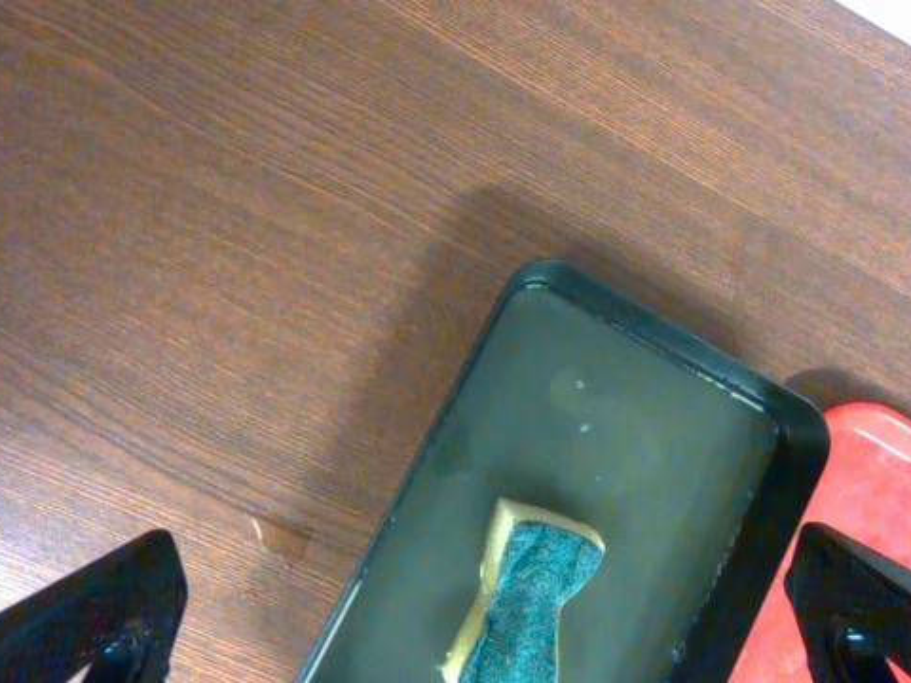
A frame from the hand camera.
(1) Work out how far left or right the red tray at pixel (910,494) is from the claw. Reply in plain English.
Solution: Estimate: 247 mm to the right.
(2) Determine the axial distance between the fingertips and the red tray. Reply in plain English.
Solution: About 214 mm along the axis.
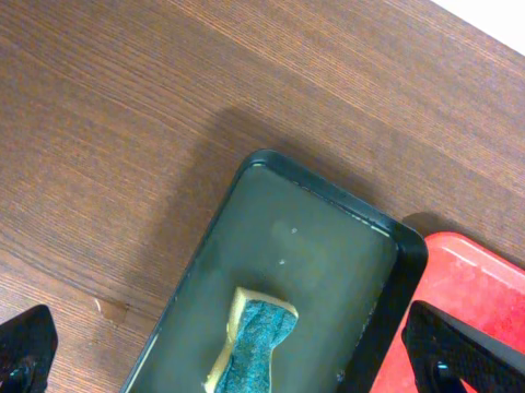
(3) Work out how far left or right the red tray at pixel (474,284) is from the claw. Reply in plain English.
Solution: Estimate: 247 mm to the right.
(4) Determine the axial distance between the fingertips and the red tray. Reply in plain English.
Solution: About 214 mm along the axis.
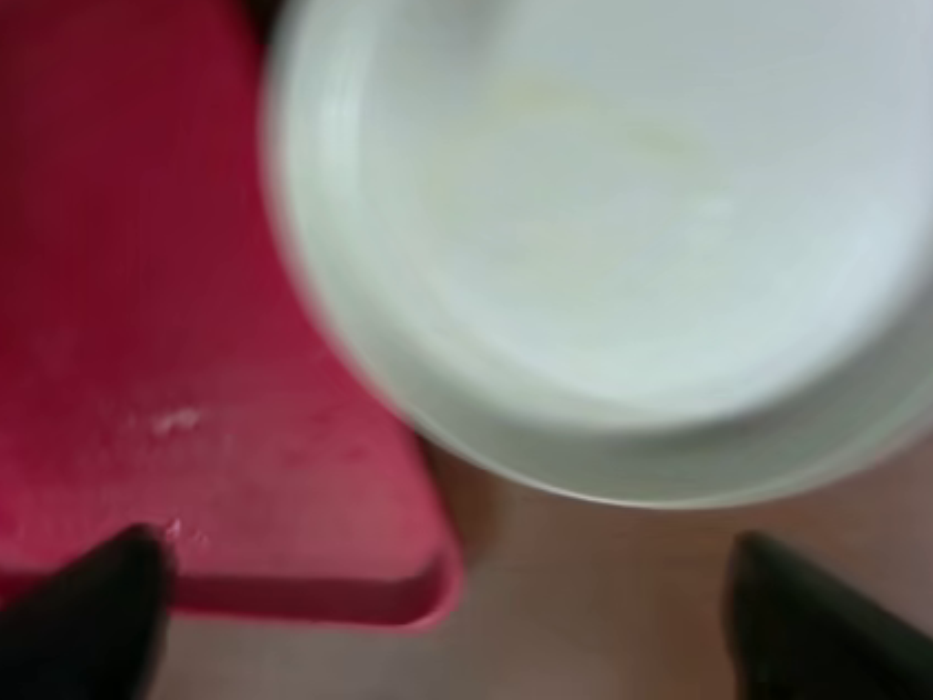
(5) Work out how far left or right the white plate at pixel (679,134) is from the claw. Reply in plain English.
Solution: Estimate: 63 mm to the right.
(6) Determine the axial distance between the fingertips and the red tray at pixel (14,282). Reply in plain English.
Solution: About 238 mm along the axis.
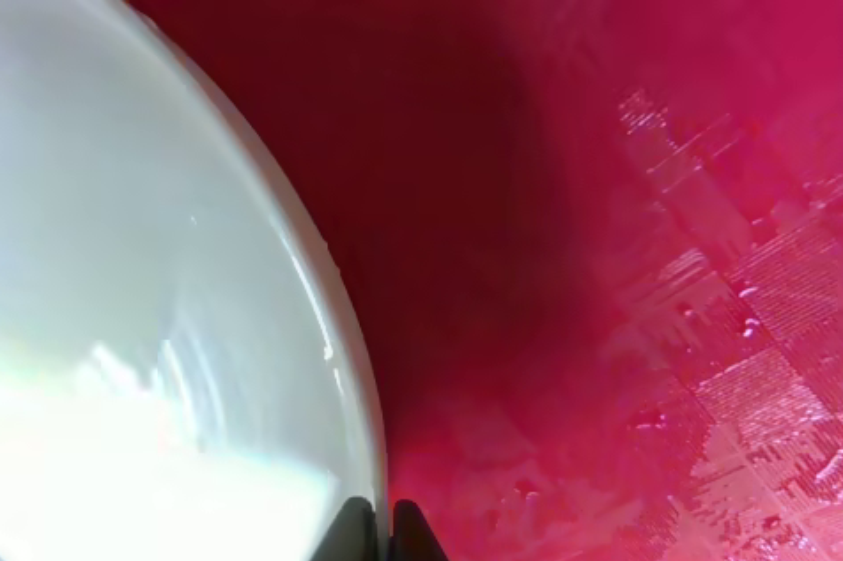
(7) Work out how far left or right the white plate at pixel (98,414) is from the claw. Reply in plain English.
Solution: Estimate: 65 mm to the left.
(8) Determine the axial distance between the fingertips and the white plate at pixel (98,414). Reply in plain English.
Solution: About 39 mm along the axis.
